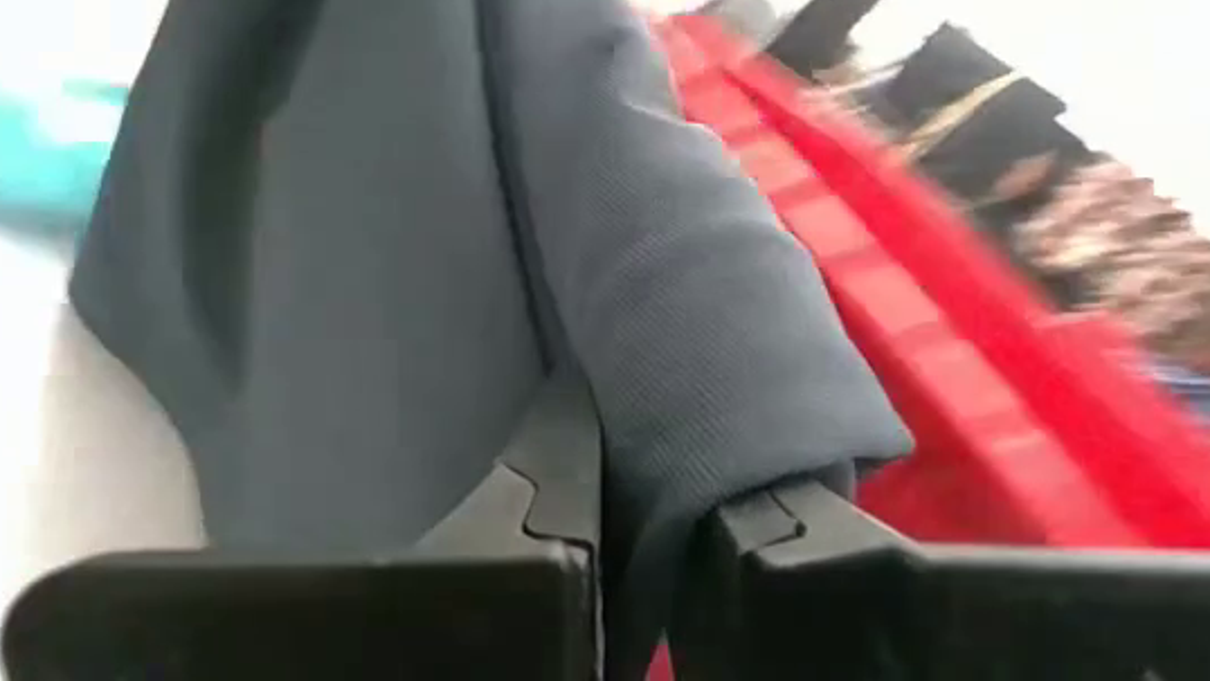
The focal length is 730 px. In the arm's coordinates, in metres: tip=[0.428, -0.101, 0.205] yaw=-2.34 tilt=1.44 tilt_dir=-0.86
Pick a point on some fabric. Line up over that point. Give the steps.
Fabric: pixel (423, 210)
Going straight down, the gripper lands at: (617, 404)
Gap right in the image: about -0.037 m
Gap up in the image: about 0.028 m
Image right, in the arm's axes = (cos(yaw), sin(yaw)) = (cos(-2.34), sin(-2.34)) = (-0.696, -0.718)
Image up, in the arm's axes = (-sin(yaw), cos(yaw)) = (0.718, -0.696)
Move = gap right * image right + gap up * image up = -0.037 * (-0.696, -0.718) + 0.028 * (0.718, -0.696) = (0.046, 0.007) m
New position = tip + move = (0.428, -0.101) + (0.046, 0.007) = (0.474, -0.094) m
Distance to move = sqrt(0.046^2 + 0.007^2) = 0.047 m
Lined up before moving (within 0.02 m)? 0.047 >= 0.02, so no
